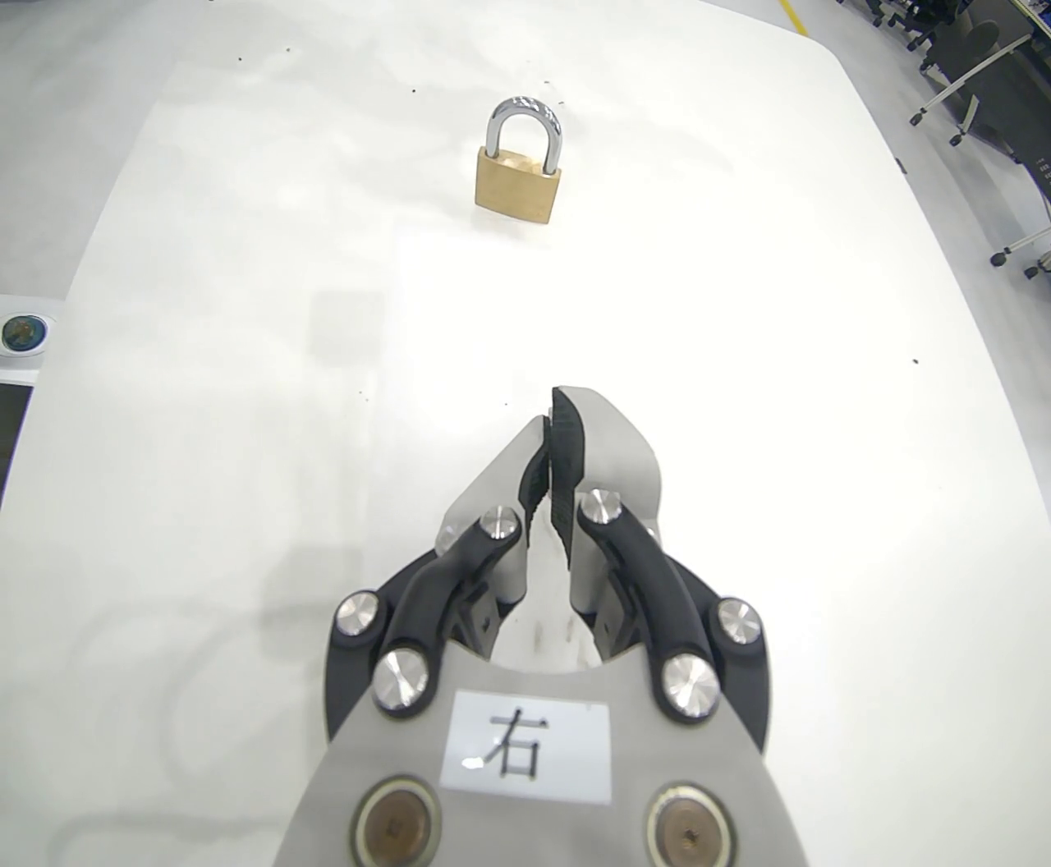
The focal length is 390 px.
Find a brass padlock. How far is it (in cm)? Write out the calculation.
Location: (516, 185)
Opposite edges: (506, 215), (535, 100)
Size in the image = sqrt((535 - 506)**2 + (215 - 100)**2) = 119 px
True size ~ 5.9 cm
Distance from the camera = focal length * true size / size in the image = 390 * 5.9 / 119 = 19.3 cm
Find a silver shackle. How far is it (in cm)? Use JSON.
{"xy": [512, 107], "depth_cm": 17.7}
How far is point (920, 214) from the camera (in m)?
0.316
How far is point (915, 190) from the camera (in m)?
1.784
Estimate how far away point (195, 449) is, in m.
0.158
